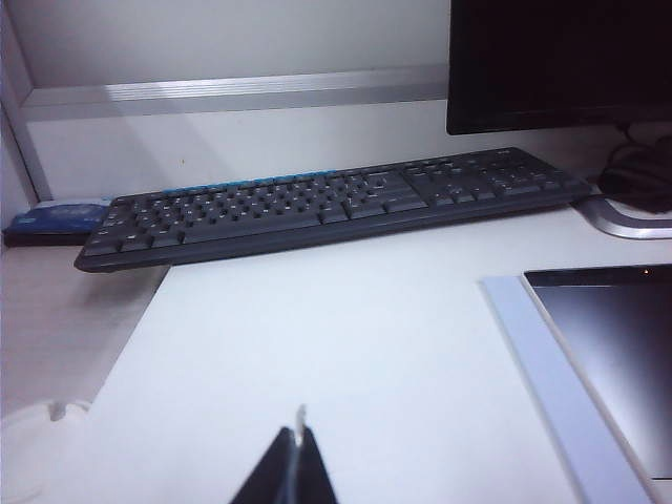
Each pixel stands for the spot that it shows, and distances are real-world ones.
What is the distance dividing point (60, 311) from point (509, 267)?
34.6 cm

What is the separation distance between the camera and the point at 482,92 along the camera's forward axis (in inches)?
14.77

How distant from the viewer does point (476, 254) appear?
37.2 centimetres

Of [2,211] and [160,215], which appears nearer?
[160,215]

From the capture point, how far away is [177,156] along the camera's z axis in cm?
55.7

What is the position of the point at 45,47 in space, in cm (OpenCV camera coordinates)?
(-32.2, -22.1, 51.3)

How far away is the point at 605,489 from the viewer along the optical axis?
0.643ft

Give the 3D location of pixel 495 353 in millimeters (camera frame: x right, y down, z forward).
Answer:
(86, 57, 272)

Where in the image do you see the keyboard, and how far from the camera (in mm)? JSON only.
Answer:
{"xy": [336, 205], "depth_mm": 408}

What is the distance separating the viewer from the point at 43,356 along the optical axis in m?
0.323

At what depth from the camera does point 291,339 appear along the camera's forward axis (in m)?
0.293

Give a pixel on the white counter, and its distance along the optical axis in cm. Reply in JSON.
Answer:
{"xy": [316, 347], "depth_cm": 28.6}

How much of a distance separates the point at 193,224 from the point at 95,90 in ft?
0.826

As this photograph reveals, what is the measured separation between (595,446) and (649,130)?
0.411 metres

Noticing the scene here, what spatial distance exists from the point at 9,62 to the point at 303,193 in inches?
14.01

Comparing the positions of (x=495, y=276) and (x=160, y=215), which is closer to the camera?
(x=495, y=276)

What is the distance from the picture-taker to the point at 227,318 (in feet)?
1.036

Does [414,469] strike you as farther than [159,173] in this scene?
No

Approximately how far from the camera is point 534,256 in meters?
0.366
